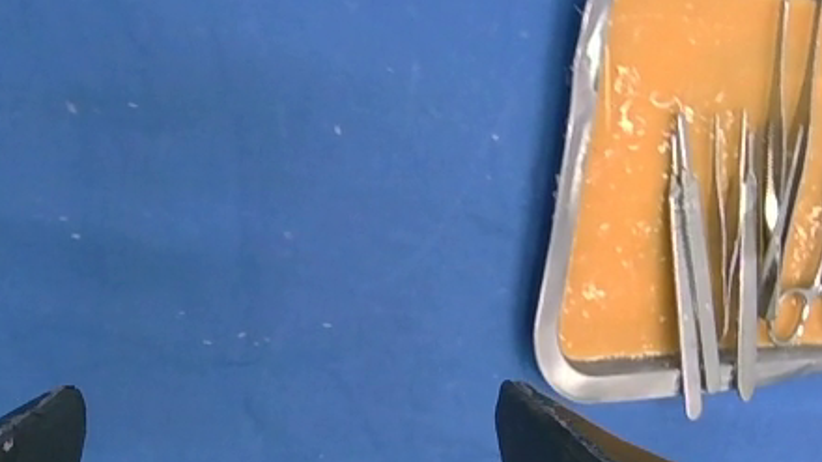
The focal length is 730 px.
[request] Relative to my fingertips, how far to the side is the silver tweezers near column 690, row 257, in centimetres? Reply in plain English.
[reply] 16.1cm right or so.
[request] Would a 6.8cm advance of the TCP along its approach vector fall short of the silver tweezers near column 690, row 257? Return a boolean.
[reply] true
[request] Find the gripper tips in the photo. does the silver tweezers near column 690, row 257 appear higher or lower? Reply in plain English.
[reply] The silver tweezers near column 690, row 257 is higher in the photo.
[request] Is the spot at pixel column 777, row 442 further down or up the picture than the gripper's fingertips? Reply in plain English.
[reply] The spot at pixel column 777, row 442 is further down in the picture.
